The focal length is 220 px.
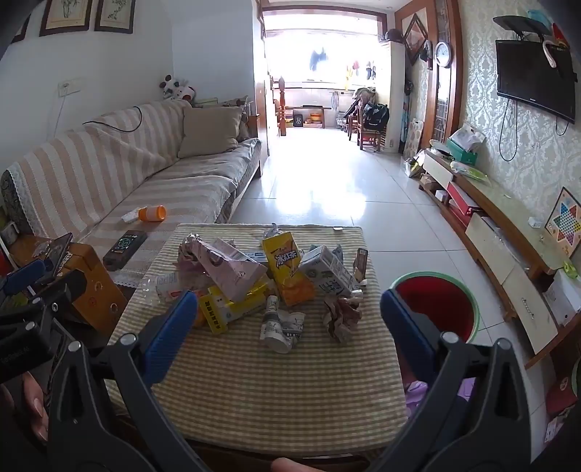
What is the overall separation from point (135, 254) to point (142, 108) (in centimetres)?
105.0

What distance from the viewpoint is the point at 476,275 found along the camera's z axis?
3.116 ft

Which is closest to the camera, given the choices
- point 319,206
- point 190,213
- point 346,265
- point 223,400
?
point 223,400

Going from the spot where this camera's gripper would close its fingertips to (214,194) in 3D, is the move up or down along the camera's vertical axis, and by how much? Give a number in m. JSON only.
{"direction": "up", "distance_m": 0.185}

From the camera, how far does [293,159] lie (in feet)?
8.244

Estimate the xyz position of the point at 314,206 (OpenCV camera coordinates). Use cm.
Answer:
(18.4, -15.2, 161.2)

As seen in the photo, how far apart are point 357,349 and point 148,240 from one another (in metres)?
0.703

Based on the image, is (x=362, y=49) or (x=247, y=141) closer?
(x=247, y=141)

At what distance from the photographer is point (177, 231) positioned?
1.979ft

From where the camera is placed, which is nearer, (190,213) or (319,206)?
(190,213)

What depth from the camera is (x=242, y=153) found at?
1471 millimetres

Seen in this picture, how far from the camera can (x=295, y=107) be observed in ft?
13.498

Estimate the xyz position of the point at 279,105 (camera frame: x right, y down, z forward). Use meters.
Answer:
(-0.170, -2.047, 3.360)

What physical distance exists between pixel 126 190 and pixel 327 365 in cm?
123.3

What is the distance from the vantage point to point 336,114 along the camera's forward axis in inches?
166.15

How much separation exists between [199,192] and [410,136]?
280.2 centimetres

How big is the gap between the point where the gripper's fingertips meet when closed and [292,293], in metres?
0.262

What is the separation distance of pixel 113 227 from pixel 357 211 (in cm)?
148.0

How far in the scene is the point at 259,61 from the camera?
1789 mm

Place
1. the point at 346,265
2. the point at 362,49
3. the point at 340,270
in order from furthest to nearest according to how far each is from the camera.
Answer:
1. the point at 362,49
2. the point at 346,265
3. the point at 340,270

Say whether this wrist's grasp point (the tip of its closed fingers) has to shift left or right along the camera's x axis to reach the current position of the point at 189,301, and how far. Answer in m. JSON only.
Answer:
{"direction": "left", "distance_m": 0.050}

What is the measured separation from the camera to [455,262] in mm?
1062

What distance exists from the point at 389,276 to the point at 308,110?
418.9 cm

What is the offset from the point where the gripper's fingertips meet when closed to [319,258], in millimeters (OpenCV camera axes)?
(47, 12, 225)

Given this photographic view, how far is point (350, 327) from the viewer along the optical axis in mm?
356

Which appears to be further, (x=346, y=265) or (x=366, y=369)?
(x=346, y=265)

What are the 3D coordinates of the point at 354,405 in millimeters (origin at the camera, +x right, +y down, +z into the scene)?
(96, 259, 240)
